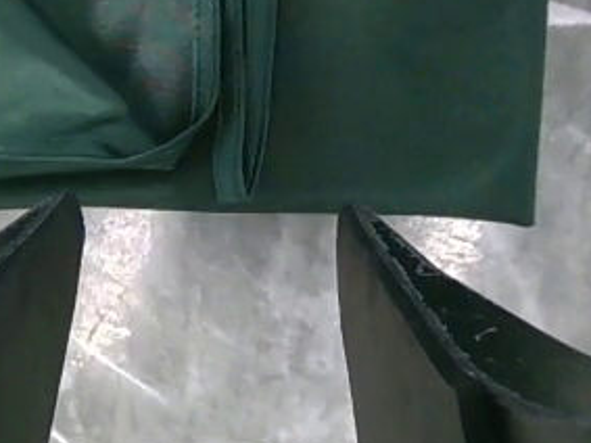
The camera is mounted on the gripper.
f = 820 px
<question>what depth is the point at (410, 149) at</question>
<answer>Approximately 222 millimetres.</answer>
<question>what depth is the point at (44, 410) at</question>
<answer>Approximately 128 millimetres.</answer>
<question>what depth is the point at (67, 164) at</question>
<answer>Approximately 204 millimetres.</answer>
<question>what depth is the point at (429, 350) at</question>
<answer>Approximately 86 millimetres.</answer>
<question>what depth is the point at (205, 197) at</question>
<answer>Approximately 213 millimetres.</answer>
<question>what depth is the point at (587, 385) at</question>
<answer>Approximately 76 millimetres.</answer>
